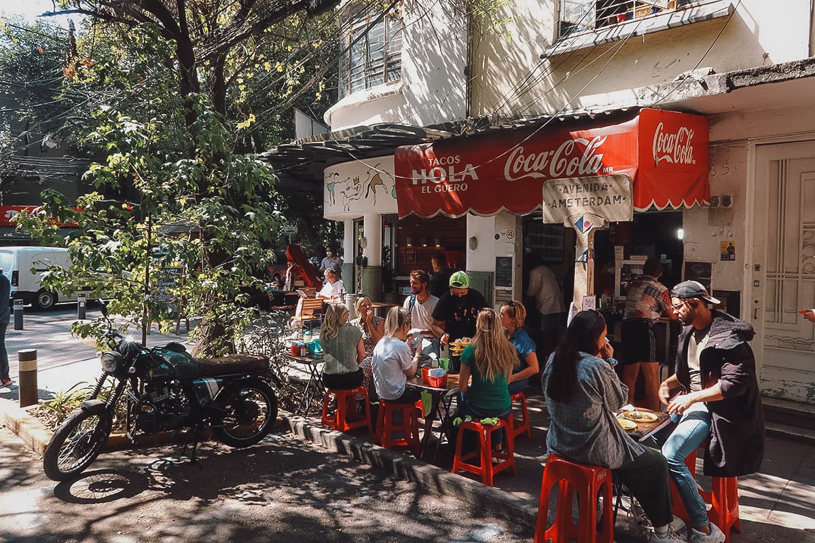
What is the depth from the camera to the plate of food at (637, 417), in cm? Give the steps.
Edge pixels: (620, 414), (658, 419)
True size parallel to the image plane ~ 27.6 cm
Apparent size = sqrt((658 - 620)**2 + (419 - 414)**2) = 38 px
Focal length ~ 600 px
Depth = focal length * true size / apparent size = 600 * 27.6 / 38 = 435.8 cm
